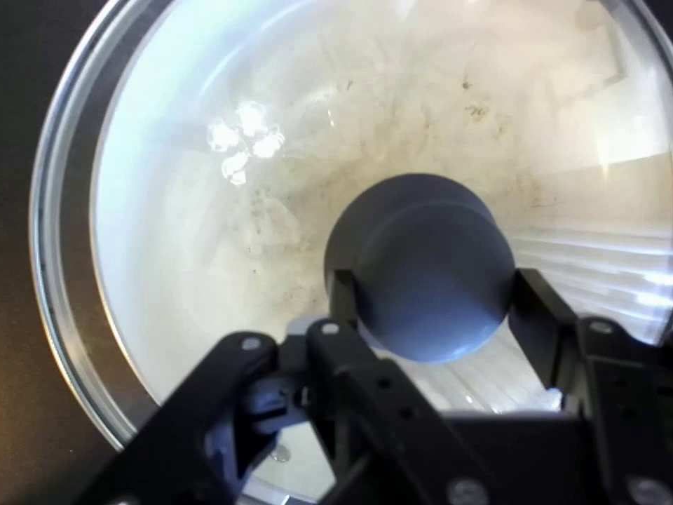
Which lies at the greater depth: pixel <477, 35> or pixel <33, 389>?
pixel <33, 389>

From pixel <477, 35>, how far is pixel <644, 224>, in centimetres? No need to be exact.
13

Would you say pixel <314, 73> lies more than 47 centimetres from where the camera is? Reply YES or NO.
NO

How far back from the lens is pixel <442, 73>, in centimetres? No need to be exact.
27

